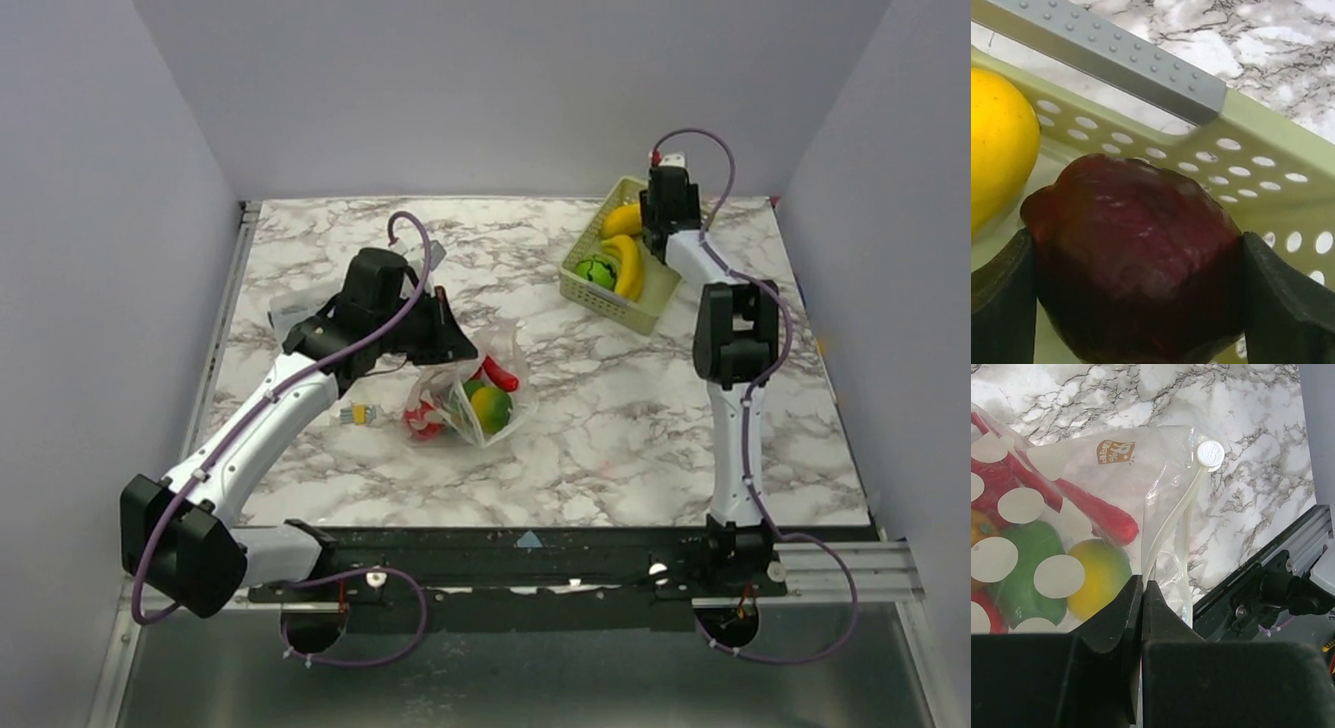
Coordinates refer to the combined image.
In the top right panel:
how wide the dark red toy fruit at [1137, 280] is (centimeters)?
Approximately 6.1 cm.
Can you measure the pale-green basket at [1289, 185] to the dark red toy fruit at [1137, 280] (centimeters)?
The distance is about 7.7 cm.
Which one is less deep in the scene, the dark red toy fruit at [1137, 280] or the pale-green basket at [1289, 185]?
I'd say the dark red toy fruit.
